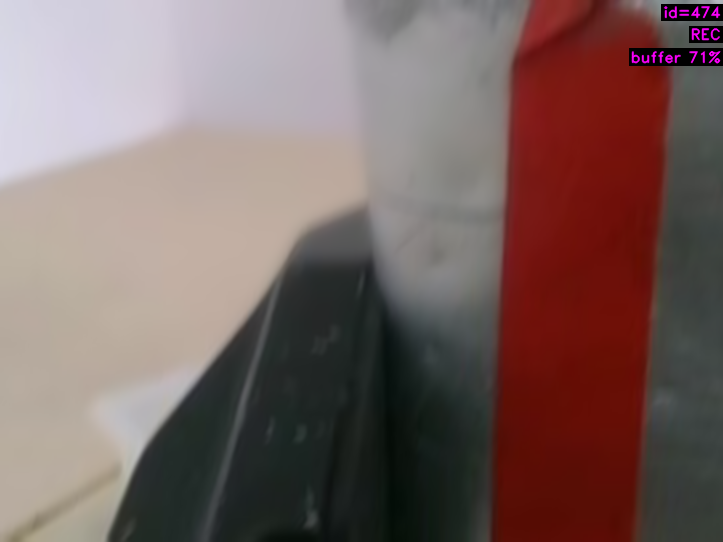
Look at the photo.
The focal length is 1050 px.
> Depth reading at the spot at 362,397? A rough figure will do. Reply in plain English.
It's roughly 3 inches from the lens.
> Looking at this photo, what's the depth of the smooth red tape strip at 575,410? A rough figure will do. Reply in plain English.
Estimated at 3 inches.
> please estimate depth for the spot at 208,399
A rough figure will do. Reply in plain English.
It's roughly 3 inches from the lens.
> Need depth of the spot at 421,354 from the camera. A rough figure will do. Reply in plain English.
About 3 inches.
